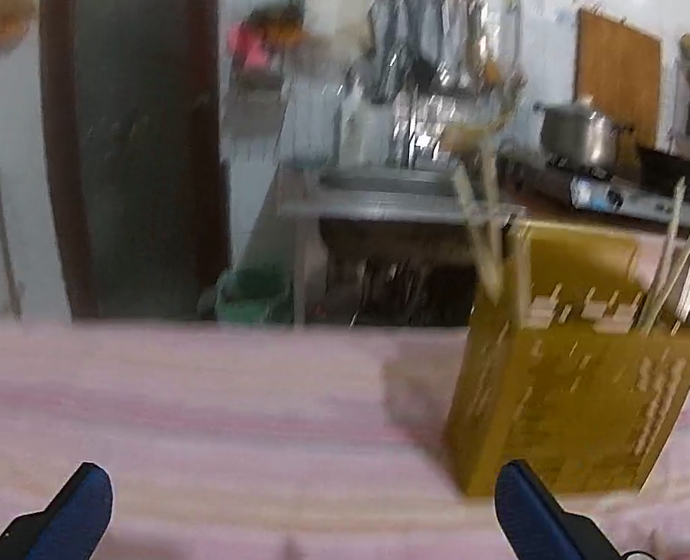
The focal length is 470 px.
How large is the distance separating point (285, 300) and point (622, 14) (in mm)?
1691

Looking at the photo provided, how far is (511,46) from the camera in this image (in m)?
1.39

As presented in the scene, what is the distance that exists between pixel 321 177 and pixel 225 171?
1.410ft

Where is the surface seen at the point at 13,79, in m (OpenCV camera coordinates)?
(-1.125, -0.754, 1.232)

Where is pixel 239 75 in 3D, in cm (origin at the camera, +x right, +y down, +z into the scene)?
(-29.9, -62.0, 128.8)

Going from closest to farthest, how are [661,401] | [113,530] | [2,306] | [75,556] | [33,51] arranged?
[75,556]
[113,530]
[661,401]
[33,51]
[2,306]

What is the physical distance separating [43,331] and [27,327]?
0.081ft

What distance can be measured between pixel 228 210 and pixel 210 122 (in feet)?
1.01

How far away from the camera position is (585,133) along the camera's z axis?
3.762ft

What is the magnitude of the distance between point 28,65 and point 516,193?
1638mm

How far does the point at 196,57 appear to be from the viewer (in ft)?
4.38

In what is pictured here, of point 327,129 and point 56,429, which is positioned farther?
point 327,129

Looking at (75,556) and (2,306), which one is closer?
(75,556)

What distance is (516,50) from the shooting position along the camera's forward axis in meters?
1.39

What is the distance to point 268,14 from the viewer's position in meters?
1.22

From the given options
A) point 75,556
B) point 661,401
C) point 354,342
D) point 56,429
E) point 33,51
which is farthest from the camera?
point 33,51

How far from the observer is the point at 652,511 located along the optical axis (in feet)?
0.83

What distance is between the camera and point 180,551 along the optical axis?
215 mm

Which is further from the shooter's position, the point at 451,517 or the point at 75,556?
the point at 451,517

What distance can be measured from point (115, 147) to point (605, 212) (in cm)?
152.9

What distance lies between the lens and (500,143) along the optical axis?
4.955 feet

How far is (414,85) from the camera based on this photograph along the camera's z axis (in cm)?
131.1

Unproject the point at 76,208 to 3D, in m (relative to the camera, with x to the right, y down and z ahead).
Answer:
(-0.944, -0.281, 1.465)
